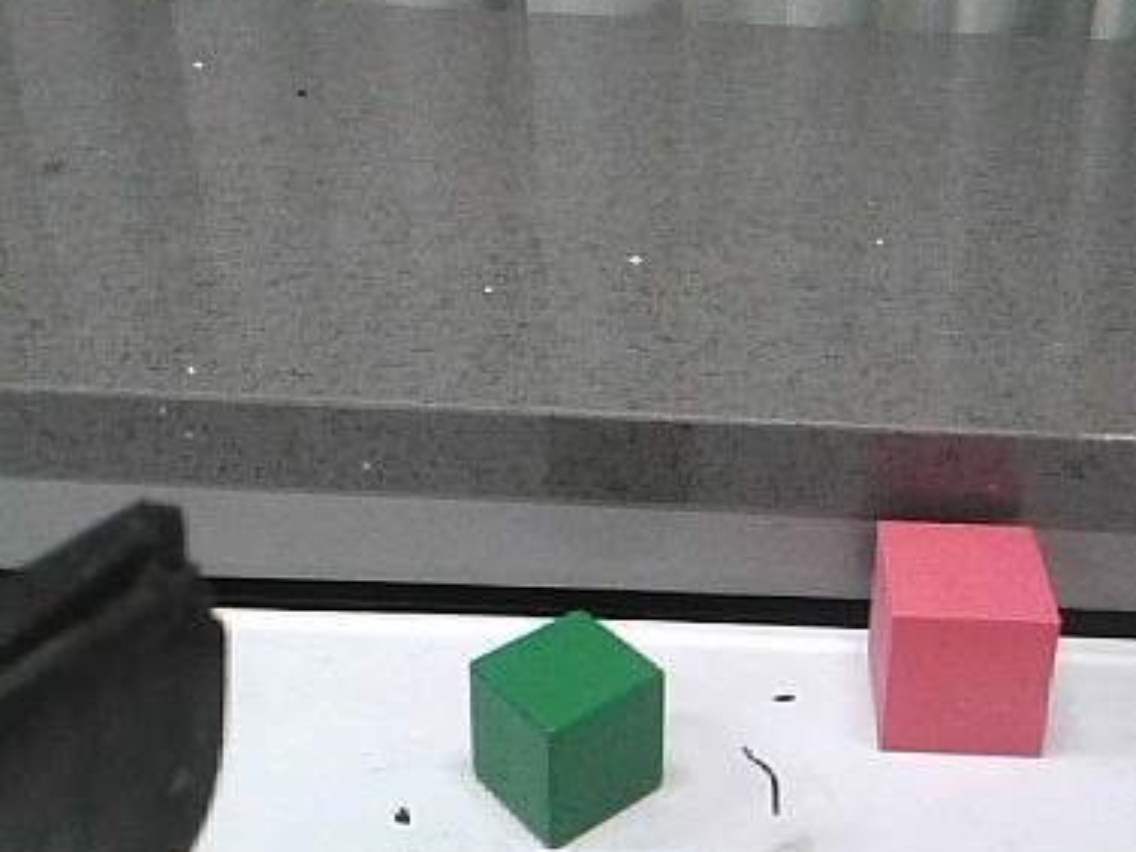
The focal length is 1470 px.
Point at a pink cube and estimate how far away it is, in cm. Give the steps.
Position in the image: (965, 621)
Edge pixels: (958, 749), (969, 524)
Span in pixels = √((969 - 958)² + (749 - 524)²) = 225 px
Actual span ≈ 8.1 cm
Distance from the camera = focal length · actual span / span in pixels = 1470 · 8.1 / 225 = 52.9 cm
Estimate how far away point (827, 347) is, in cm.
62.0
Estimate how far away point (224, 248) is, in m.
0.685
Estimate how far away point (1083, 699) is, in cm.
56.6
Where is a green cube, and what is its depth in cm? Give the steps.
Position in the image: (571, 702)
Edge pixels: (478, 776), (657, 671)
Span in pixels = √((657 - 478)² + (776 - 671)²) = 208 px
Actual span ≈ 7.4 cm
Distance from the camera = focal length · actual span / span in pixels = 1470 · 7.4 / 208 = 52.3 cm
